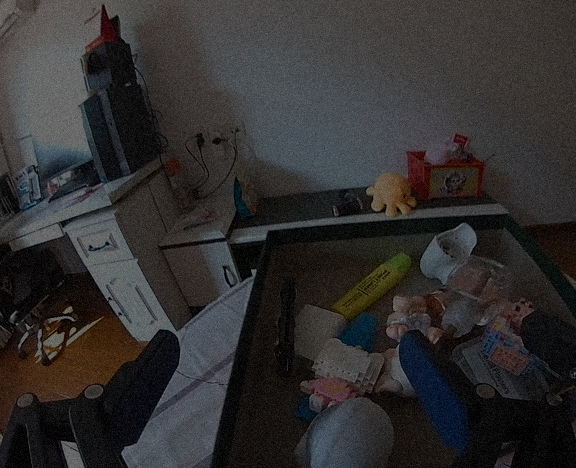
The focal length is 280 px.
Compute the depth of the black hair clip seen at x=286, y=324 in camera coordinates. Around 20.0 centimeters
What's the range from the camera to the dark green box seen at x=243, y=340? Around 17.6 centimeters
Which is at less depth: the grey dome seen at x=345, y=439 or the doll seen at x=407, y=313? The grey dome
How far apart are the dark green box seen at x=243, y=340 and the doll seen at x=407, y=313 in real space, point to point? Around 11.8 centimeters
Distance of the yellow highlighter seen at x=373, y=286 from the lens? Around 25.1 centimeters
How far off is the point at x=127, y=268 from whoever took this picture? Around 91.7 centimeters
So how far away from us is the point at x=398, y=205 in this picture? Around 101.5 centimeters
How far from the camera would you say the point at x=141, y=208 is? Around 96.0 centimeters
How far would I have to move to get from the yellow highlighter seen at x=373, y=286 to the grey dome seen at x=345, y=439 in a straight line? Around 16.8 centimeters
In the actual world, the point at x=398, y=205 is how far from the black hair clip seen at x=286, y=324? Around 93.7 centimeters
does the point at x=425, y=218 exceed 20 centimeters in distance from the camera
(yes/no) Yes
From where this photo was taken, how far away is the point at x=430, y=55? Around 96.7 centimeters
